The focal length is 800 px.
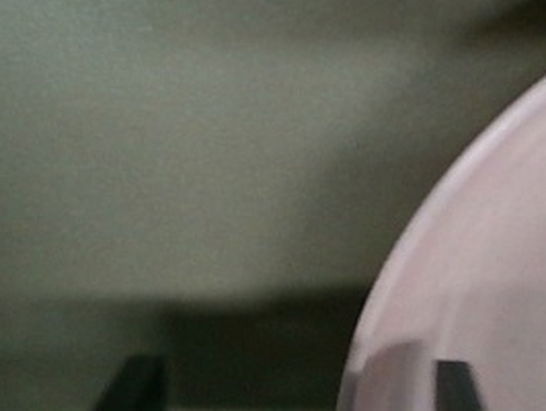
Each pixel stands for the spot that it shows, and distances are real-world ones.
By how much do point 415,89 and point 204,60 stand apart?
0.134 ft

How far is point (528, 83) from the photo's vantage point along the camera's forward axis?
14.7 centimetres

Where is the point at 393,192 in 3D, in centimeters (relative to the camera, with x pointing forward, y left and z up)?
(15.8, -2.4, 0.3)

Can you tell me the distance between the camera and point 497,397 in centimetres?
17.0

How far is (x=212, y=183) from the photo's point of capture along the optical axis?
161 mm

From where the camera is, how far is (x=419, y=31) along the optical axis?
0.145 meters

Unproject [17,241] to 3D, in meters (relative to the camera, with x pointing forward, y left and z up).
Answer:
(0.172, 0.053, -0.007)

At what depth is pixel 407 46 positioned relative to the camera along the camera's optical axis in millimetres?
146

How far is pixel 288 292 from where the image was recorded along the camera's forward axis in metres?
0.169

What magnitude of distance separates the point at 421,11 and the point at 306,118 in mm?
30

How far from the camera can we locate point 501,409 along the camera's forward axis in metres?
0.172

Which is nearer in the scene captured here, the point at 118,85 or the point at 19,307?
the point at 118,85

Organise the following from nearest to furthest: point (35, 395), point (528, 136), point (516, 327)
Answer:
point (528, 136), point (516, 327), point (35, 395)

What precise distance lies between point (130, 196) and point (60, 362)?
43 millimetres

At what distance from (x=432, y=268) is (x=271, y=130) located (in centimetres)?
4.0

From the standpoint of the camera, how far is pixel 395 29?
0.477ft

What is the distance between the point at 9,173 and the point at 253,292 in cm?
5.5

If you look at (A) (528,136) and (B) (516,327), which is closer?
(A) (528,136)

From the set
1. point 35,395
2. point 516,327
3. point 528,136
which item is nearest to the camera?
point 528,136

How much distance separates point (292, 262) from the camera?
0.544 ft

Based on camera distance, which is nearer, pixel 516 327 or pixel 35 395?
pixel 516 327

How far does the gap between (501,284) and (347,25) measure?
0.197 ft

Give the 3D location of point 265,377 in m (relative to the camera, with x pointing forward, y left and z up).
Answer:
(0.177, 0.001, -0.037)
